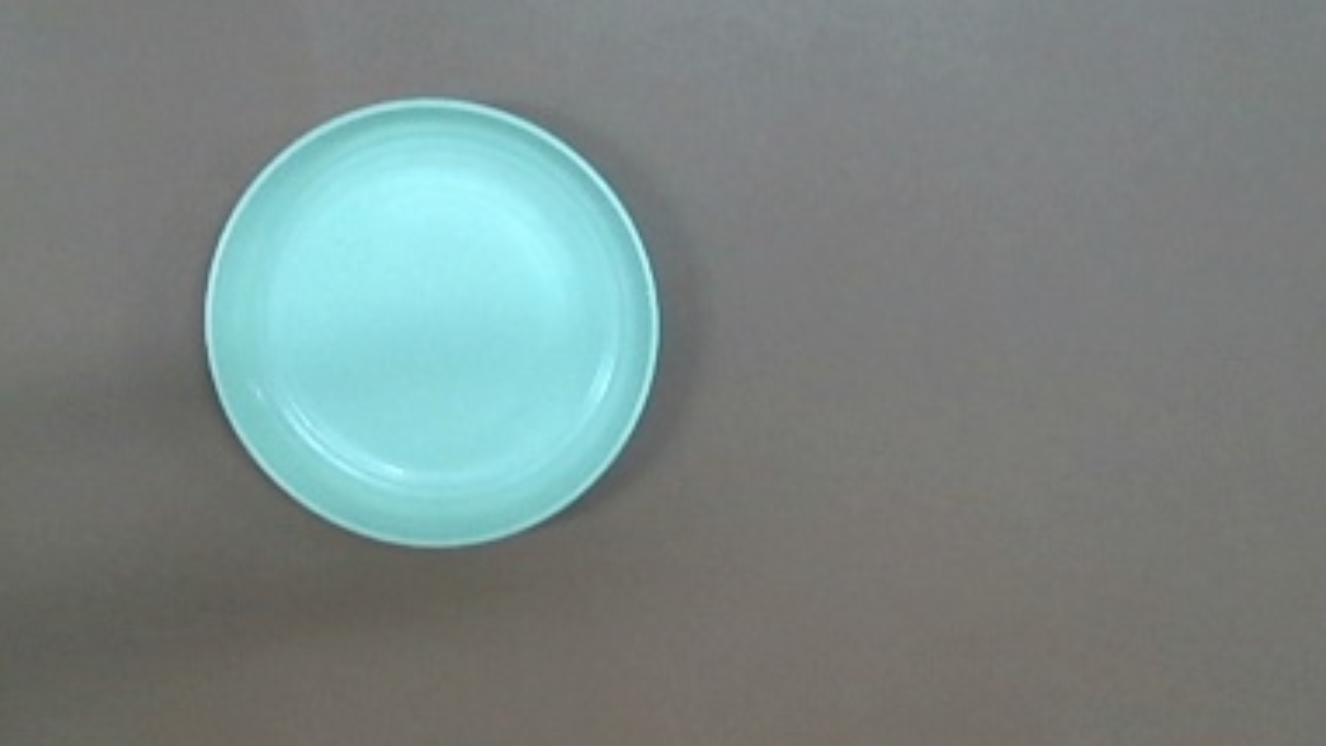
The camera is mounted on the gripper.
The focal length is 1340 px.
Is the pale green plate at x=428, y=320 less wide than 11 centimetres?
no

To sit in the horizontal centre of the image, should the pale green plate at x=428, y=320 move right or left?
right

